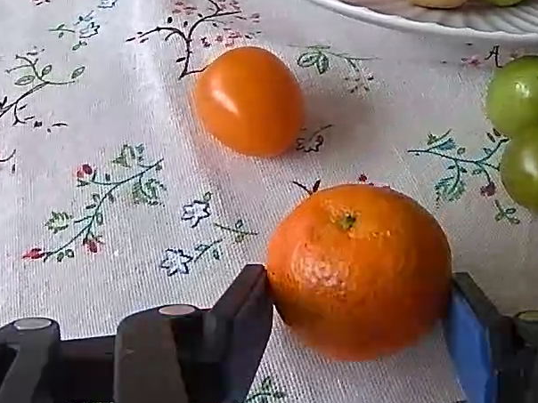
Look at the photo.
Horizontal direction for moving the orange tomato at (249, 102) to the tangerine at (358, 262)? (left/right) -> Right.
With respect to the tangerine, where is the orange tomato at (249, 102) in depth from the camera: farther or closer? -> Farther.
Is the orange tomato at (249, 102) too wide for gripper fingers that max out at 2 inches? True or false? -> False.
